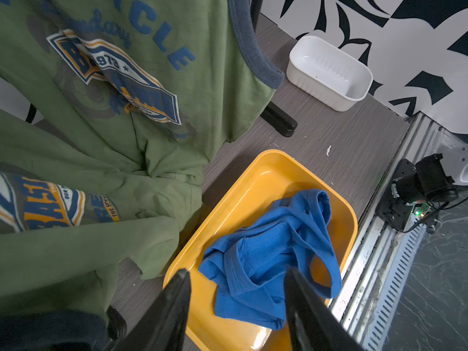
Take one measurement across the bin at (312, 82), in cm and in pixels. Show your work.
Physical size ≈ 17.6 cm
Opposite edges: (313, 97), (342, 51)
Apparent size = √((342 - 313)² + (97 - 51)²) = 54 px
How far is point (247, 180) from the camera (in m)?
0.451
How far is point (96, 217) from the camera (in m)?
0.231
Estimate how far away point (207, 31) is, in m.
0.171
